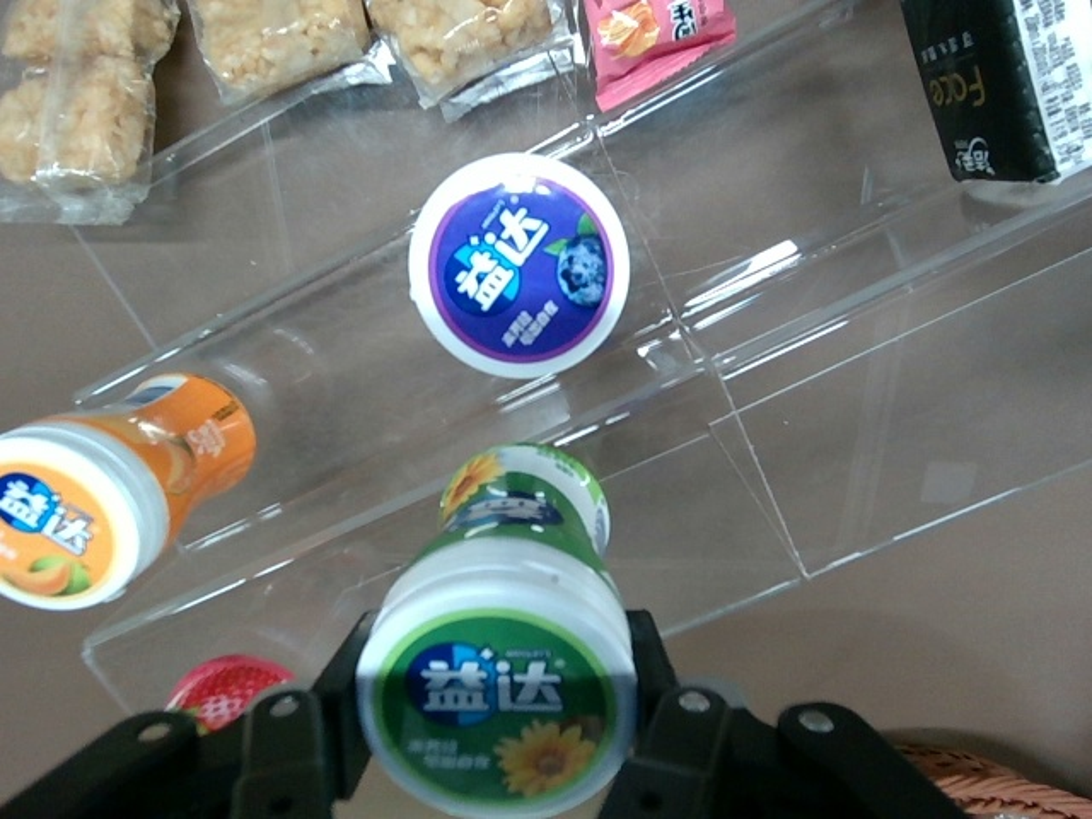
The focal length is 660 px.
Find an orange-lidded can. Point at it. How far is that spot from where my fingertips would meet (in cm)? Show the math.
Where the fingertips would meet: pixel (512, 636), depth ≈ 15.5 cm
Orange-lidded can: pixel (101, 488), depth ≈ 18.1 cm
Ahead = object depth − fingertip depth = 18.1 − 15.5 = 2.6 cm
Right of the fingertips ≈ -11.6 cm
Down from the fingertips ≈ -3.2 cm
Total distance = √(ahead² + right² + down²) = √(2.6² + (-11.6)² + (-3.2)²) = 12.3 cm
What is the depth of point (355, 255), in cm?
32.5
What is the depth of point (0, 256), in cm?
33.3
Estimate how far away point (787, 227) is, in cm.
31.6
